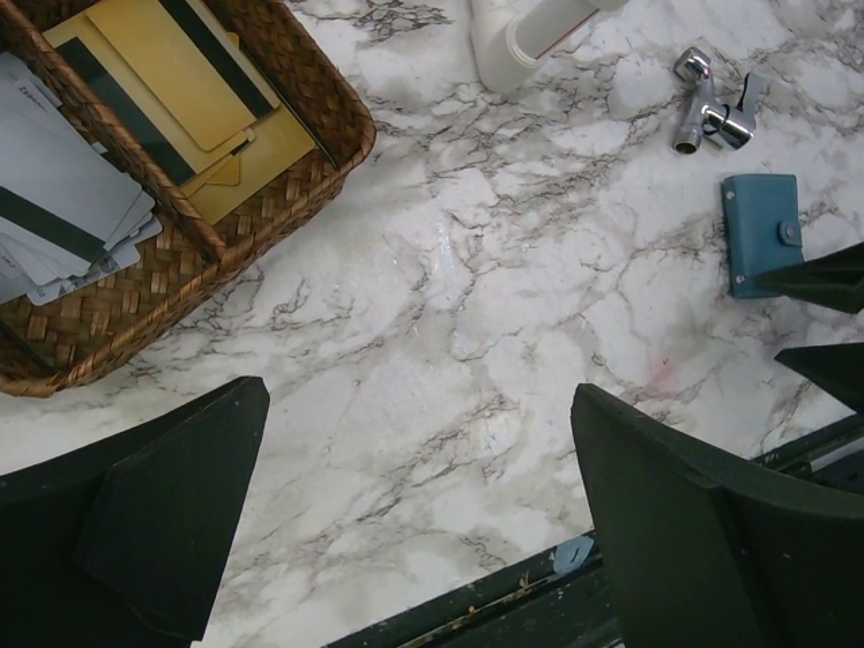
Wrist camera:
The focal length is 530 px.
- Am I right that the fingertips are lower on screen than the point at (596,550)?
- no
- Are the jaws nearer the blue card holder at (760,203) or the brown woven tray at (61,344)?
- the brown woven tray
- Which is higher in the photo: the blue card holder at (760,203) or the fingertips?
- the blue card holder at (760,203)
